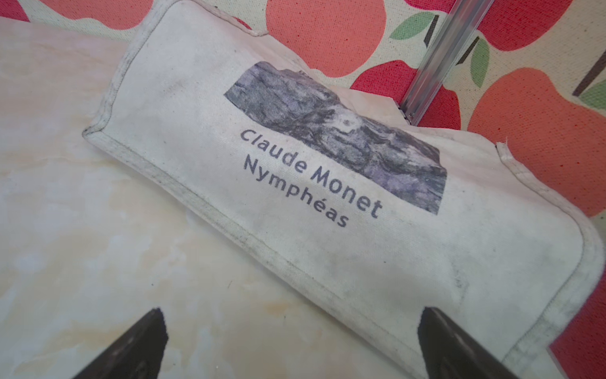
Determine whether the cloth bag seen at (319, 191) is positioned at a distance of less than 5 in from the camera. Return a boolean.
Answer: false
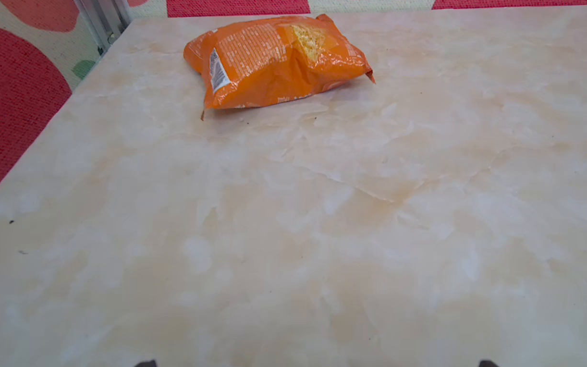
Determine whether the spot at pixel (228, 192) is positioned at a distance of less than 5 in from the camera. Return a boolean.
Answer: false
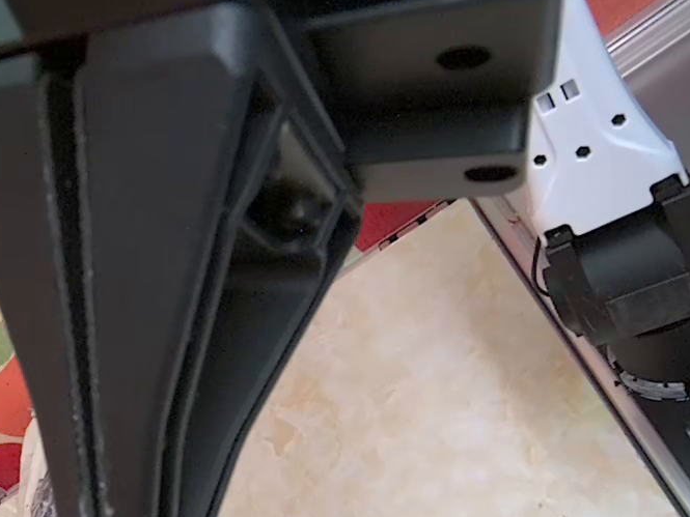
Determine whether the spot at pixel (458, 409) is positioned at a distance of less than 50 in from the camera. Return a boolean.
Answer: true
